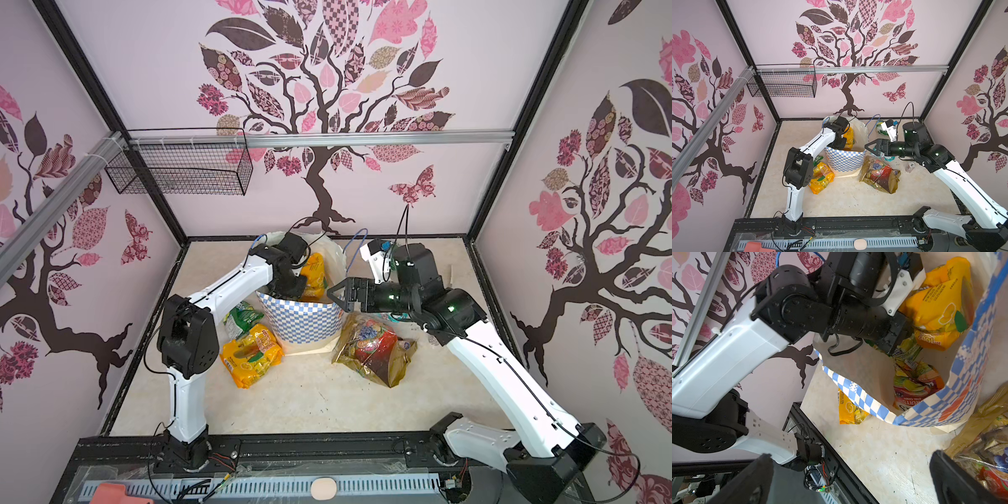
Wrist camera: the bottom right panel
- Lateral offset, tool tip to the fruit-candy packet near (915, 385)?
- Right: 14.2 cm
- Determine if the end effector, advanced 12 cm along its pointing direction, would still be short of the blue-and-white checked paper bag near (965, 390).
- No
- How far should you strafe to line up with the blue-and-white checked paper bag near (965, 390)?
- Right: 12.0 cm
